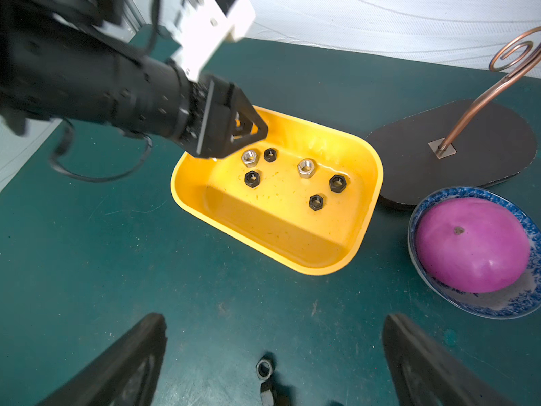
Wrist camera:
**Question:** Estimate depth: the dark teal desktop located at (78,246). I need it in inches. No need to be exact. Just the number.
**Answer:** 14

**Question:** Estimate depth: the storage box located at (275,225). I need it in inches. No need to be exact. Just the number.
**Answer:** 12

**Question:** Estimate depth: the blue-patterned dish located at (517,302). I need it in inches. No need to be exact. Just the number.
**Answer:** 8

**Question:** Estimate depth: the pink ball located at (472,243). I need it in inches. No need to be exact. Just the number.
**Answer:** 8

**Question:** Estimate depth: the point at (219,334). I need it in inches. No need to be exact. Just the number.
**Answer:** 11

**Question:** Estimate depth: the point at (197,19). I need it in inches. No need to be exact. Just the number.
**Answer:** 7

